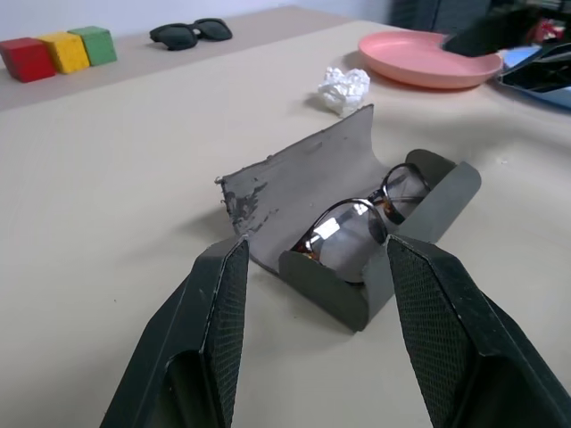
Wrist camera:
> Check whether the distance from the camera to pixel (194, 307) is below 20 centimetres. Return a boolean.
True
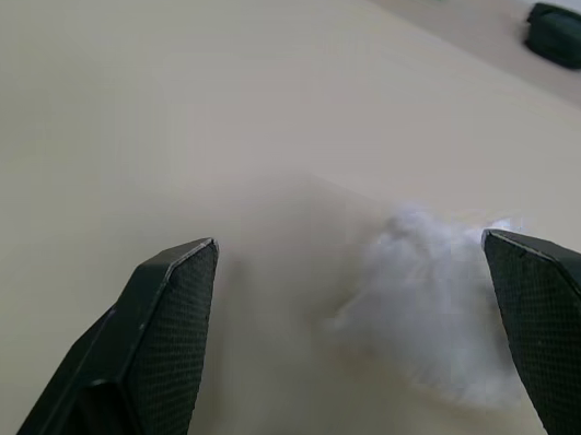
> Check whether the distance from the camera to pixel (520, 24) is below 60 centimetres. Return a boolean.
True
